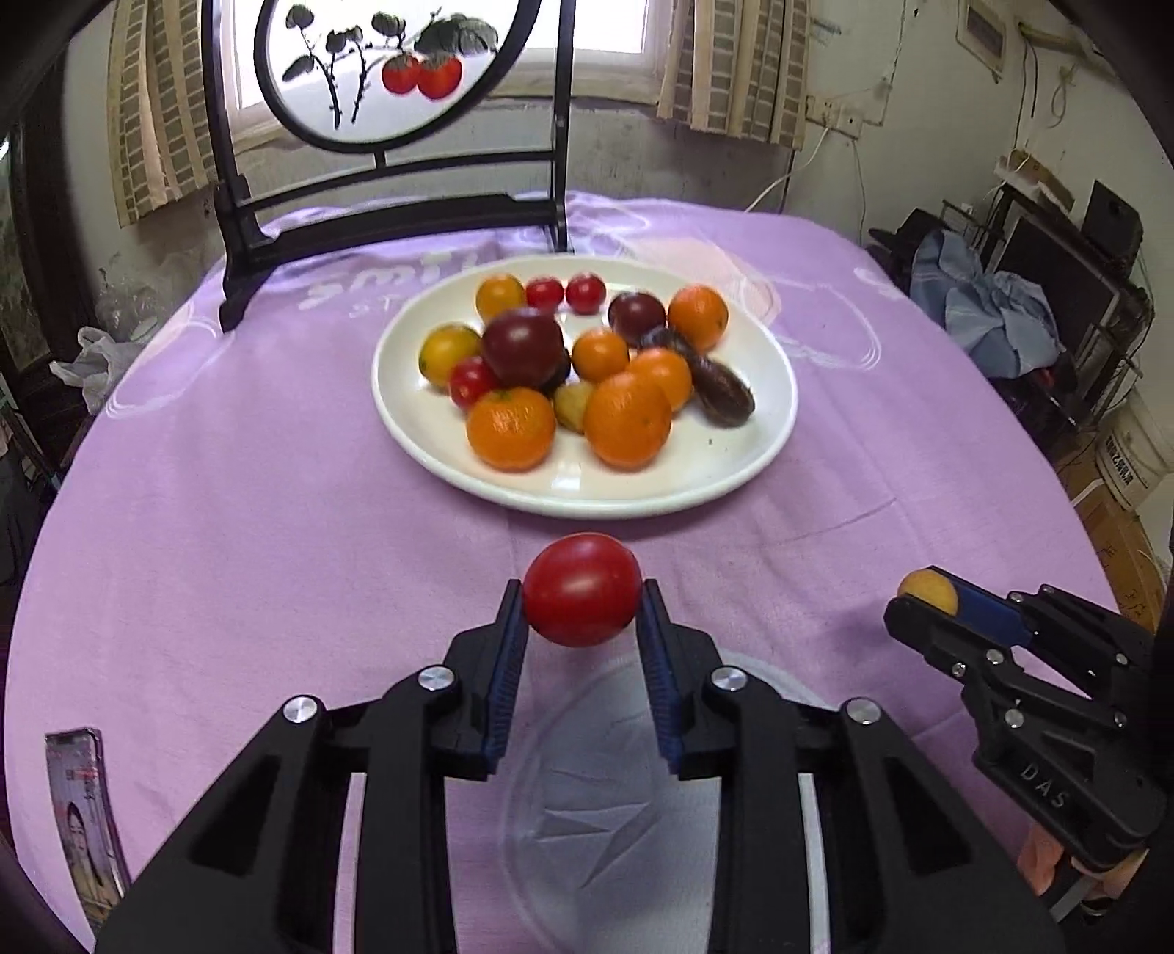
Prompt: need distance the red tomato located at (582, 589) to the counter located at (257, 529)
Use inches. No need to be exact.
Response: 8 in

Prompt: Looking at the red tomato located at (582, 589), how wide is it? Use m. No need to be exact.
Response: 0.03 m

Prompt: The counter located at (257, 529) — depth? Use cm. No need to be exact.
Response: 20 cm

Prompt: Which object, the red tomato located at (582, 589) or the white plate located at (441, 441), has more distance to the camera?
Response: the white plate

